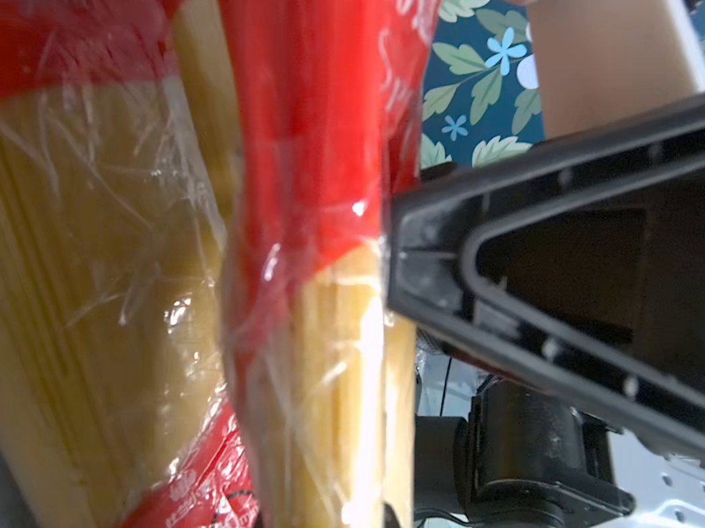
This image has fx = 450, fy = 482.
Operator: Camera-to-red spaghetti pack at (x=325, y=357) range?
Robot: Around 0.059 m.
Operator: Give the depth of the surface at (x=358, y=369) relative to the camera.
Robot: Around 0.061 m.
Operator: For my depth test, please say which of the surface at (x=458, y=313) and the surface at (x=112, y=460) is the farther object.
Robot: The surface at (x=112, y=460).
Operator: How far from the camera would you say the surface at (x=385, y=188) is?
Robot: Around 0.063 m.
Operator: Give me the range from the camera to the surface at (x=666, y=36).
Robot: Around 0.102 m.
Operator: In this picture, how far from the camera is the surface at (x=361, y=411)?
Robot: Around 0.062 m.
Operator: Guess how far the surface at (x=36, y=171) is from the lens.
Robot: Around 0.102 m.
Operator: Could you tell me how far apart the surface at (x=666, y=36) and the red spaghetti pack at (x=325, y=357) really are?
Robot: Around 0.102 m.
